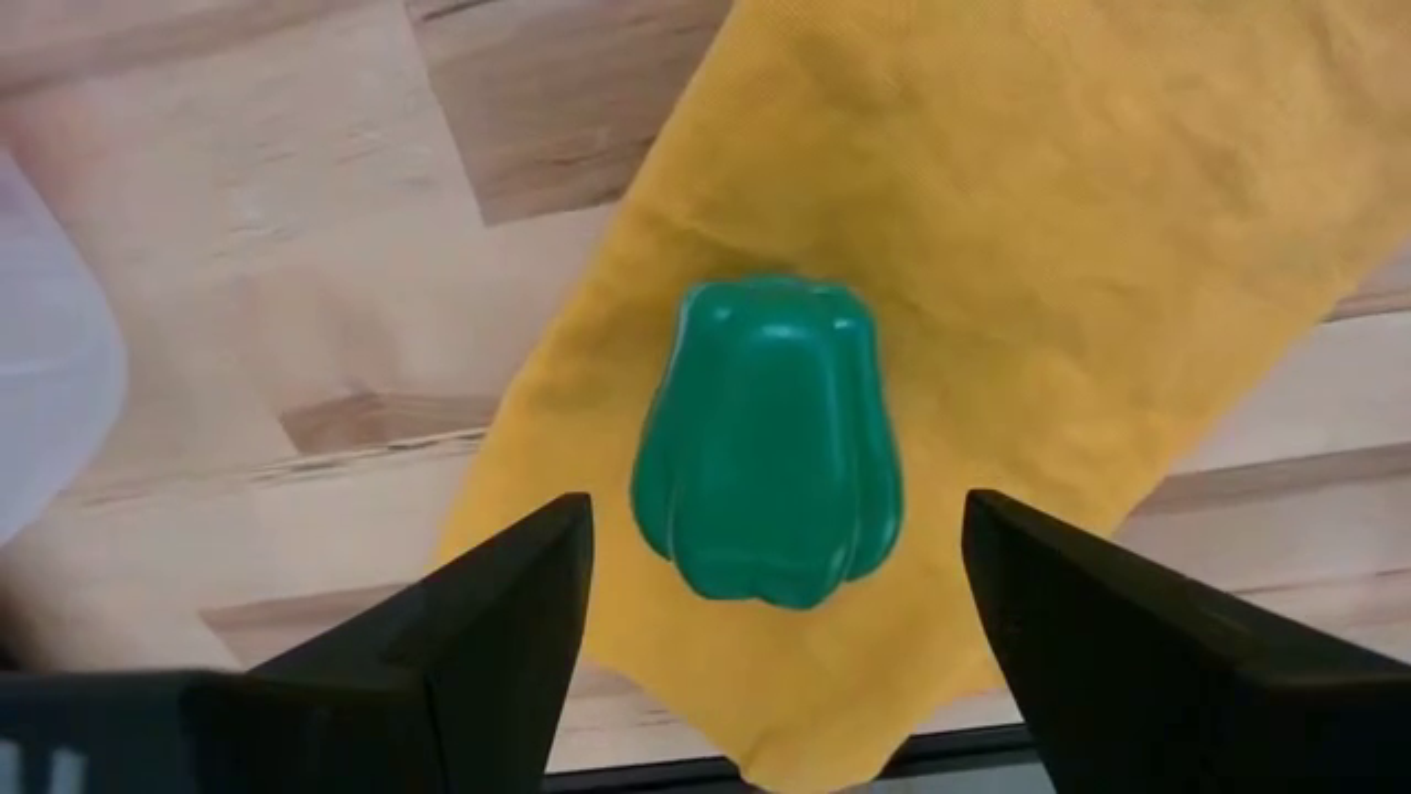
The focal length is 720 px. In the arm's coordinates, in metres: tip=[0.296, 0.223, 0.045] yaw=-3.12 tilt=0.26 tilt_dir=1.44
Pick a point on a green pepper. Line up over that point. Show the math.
Green pepper: pixel (768, 468)
Going straight down, the gripper lands at: (786, 515)
Error right in the picture ≈ -0.003 m
Error up in the picture ≈ 0.005 m
Picture right, in the arm's axes = (cos(yaw), sin(yaw)) = (cos(-3.12), sin(-3.12)) = (-1.000, -0.022)
Picture up, in the arm's axes = (-sin(yaw), cos(yaw)) = (0.022, -1.000)
Move = error right × picture right + error up × picture up = -0.003 × (-1.000, -0.022) + 0.005 × (0.022, -1.000) = (0.003, -0.005) m
Goal = tip + move = (0.296, 0.223) + (0.003, -0.005) = (0.299, 0.218) m
Length of the move = √(0.003² + (-0.005)²) = 0.006 m
Lined up to begin with (within 0.02 m)? 0.006 < 0.02, so yes
